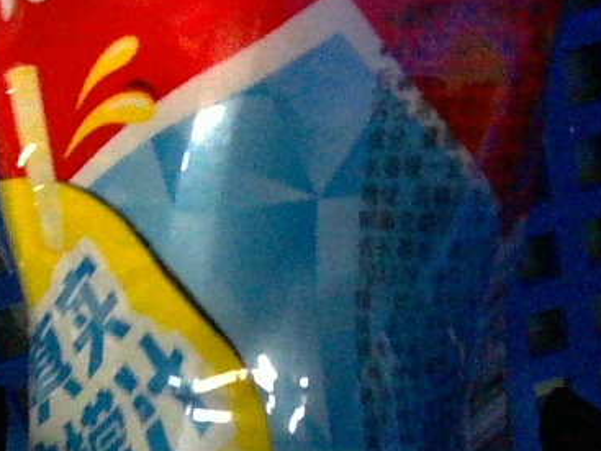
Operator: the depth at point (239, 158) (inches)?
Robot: 2.5 in.
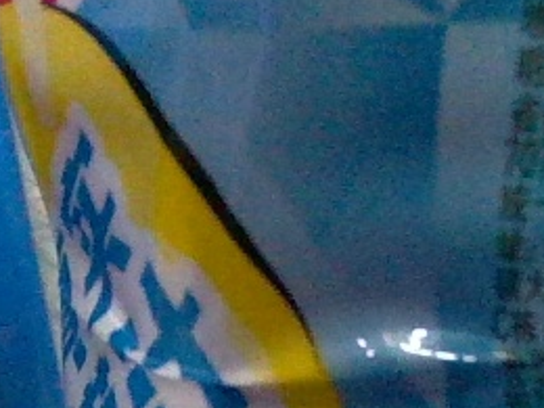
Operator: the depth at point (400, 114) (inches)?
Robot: 2.1 in.
